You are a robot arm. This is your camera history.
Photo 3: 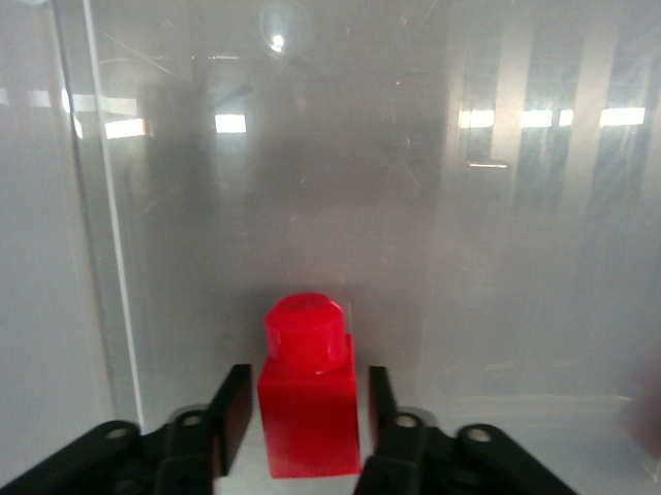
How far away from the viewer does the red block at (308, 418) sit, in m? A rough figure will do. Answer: 0.13
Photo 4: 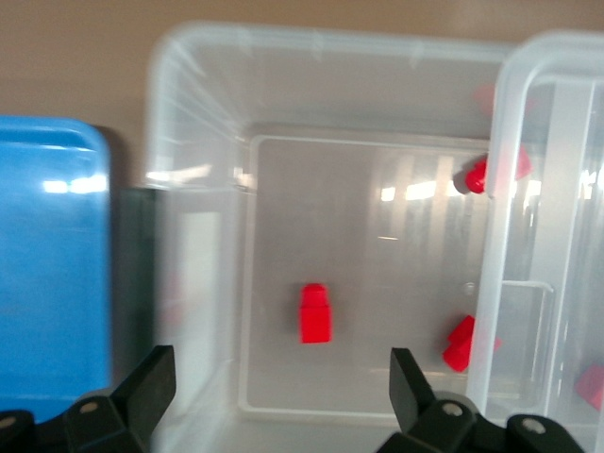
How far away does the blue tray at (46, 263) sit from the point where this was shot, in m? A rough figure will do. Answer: 0.40
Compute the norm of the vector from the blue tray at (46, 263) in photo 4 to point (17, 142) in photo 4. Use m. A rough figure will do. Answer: 0.13
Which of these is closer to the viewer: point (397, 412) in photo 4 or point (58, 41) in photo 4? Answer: point (397, 412) in photo 4
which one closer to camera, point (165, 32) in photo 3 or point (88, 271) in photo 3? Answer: point (165, 32) in photo 3
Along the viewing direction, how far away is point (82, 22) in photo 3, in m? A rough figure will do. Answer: 0.13
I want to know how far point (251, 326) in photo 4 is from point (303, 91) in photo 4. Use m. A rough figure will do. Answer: 0.26
